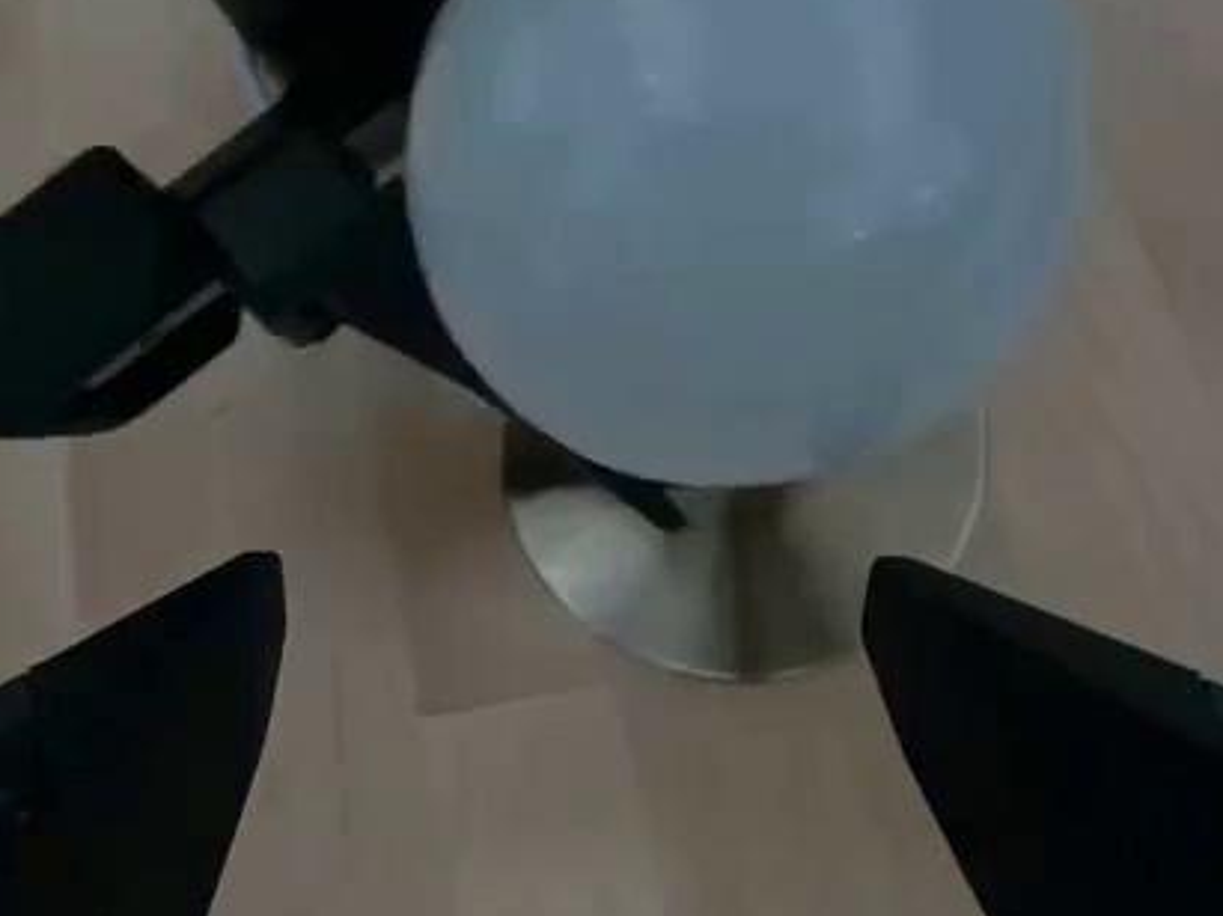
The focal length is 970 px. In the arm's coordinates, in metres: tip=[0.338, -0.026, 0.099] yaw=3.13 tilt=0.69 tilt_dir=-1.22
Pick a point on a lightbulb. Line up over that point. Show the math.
Lightbulb: at (745, 182)
Going straight down, the gripper lands at: (664, 641)
Error right in the picture ≈ 0.022 m
Error up in the picture ≈ 0.031 m
Picture right, in the arm's axes = (cos(yaw), sin(yaw)) = (cos(3.13), sin(3.13)) = (-1.000, 0.012)
Picture up, in the arm's axes = (-sin(yaw), cos(yaw)) = (-0.012, -1.000)
Move = error right × picture right + error up × picture up = 0.022 × (-1.000, 0.012) + 0.031 × (-0.012, -1.000) = (-0.022, -0.031) m
Target = tip + move = (0.338, -0.026) + (-0.022, -0.031) = (0.316, -0.057) m
Length of the move = √((-0.022)² + (-0.031)²) = 0.038 m
Lined up before the move (within 0.02 m)? 0.038 ≥ 0.02, so no
